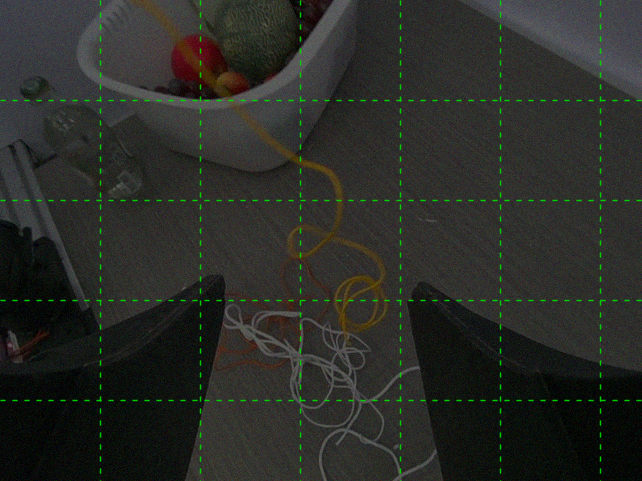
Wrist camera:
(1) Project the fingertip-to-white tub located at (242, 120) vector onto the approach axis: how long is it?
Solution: ~27.2 centimetres
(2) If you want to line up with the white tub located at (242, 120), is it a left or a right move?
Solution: Left
